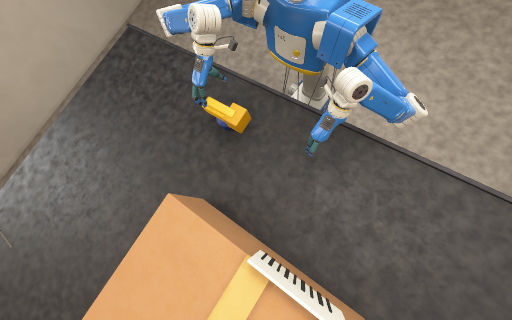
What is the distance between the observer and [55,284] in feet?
3.389

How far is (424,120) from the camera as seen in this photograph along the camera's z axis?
1.663 meters

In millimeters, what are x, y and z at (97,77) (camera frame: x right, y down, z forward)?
(-1018, -530, 1344)

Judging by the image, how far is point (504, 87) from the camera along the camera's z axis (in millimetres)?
1602

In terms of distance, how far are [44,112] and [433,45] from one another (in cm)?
415.0

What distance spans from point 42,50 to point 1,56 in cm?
32.6

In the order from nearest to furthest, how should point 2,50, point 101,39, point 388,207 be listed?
point 388,207 → point 2,50 → point 101,39

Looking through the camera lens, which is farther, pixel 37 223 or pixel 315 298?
pixel 37 223

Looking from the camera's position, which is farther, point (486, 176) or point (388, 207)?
point (486, 176)

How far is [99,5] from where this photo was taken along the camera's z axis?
244.5 centimetres

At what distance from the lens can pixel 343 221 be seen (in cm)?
83.4

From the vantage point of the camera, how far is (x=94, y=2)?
7.858 ft

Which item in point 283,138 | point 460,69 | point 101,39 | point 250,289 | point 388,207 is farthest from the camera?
point 101,39

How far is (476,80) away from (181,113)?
2244 mm

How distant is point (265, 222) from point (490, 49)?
2.331 metres

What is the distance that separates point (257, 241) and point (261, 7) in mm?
926

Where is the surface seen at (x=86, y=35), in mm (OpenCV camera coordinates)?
(-2010, -1477, 2482)

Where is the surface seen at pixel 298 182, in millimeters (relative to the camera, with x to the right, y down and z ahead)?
(185, 98, 910)

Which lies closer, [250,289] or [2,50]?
[250,289]

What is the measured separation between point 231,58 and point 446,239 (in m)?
2.216

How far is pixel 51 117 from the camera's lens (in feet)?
8.448

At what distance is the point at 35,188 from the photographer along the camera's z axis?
3.995 ft

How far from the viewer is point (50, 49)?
7.502 ft
